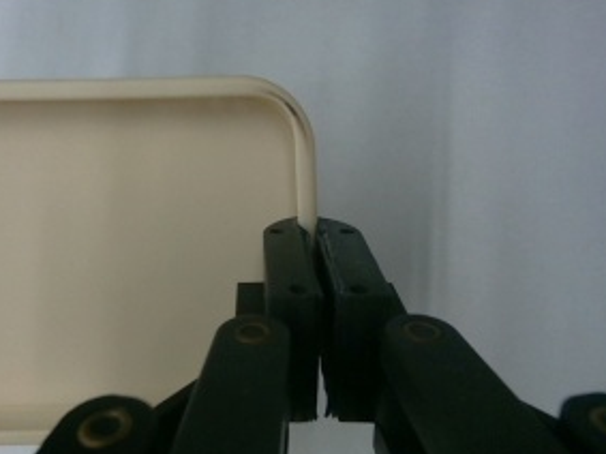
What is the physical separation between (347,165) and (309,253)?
0.263ft

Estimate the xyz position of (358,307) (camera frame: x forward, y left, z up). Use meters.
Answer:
(0.078, -0.009, -0.013)

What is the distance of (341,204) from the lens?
0.558ft

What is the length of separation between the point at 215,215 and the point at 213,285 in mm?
20

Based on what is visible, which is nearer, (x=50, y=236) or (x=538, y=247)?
(x=50, y=236)

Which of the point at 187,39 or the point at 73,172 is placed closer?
the point at 73,172

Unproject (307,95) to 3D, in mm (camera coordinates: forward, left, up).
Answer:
(179, -1, 51)

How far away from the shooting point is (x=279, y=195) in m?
0.124

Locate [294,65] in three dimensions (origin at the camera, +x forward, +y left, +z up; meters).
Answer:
(0.182, 0.004, 0.063)

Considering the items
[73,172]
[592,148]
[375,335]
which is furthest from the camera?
[592,148]

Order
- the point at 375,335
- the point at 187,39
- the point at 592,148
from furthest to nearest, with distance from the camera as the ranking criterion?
the point at 187,39 → the point at 592,148 → the point at 375,335

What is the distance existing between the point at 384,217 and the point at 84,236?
3.83 inches

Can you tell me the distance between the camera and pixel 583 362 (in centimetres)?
13.9

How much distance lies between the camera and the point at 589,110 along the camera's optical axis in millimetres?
147

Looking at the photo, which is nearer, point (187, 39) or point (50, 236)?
point (50, 236)

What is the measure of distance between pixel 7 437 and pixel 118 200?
0.076 meters

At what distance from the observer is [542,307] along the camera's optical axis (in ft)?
0.474

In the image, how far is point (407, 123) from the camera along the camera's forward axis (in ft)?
0.541

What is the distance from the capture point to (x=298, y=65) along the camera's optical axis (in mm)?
181

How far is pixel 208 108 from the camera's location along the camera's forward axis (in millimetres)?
116

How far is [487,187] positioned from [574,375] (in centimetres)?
6.1

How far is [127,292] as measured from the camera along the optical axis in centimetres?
13.0
